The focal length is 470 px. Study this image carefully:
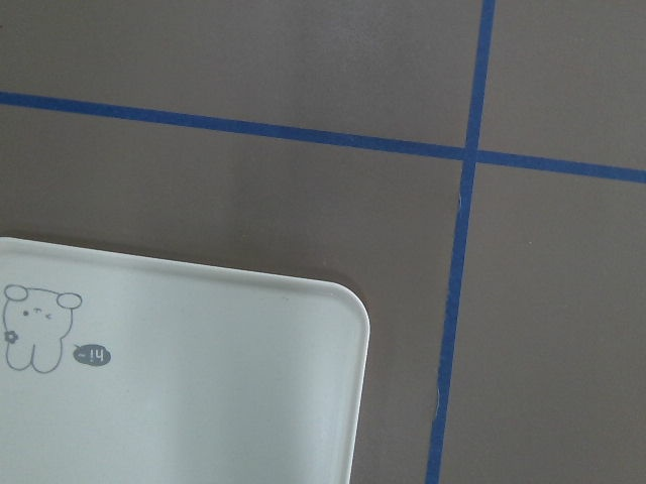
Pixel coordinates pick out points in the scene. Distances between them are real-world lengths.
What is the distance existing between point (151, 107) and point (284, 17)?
125 mm

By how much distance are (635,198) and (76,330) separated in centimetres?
44.2

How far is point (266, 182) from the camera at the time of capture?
1.185 feet

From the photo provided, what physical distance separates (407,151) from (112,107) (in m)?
0.233

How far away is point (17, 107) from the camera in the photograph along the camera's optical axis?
36.4cm

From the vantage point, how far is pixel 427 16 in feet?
1.200

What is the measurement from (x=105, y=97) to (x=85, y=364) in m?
0.207

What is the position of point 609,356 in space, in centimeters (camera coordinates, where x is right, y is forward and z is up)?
(21.9, 35.6, -8.9)

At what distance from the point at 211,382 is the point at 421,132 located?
0.251 m

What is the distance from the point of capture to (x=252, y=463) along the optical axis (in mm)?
349

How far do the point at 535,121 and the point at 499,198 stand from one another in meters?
0.067

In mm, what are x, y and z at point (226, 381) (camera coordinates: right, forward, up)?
(-73, 353, -107)

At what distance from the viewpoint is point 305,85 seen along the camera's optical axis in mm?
364

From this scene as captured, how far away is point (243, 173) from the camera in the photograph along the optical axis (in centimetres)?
36.2

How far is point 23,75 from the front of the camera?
1.197 ft

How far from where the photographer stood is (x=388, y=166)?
1.186ft

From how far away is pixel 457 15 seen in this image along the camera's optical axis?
14.40 inches

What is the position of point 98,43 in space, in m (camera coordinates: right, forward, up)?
(-0.177, 0.365, 0.155)
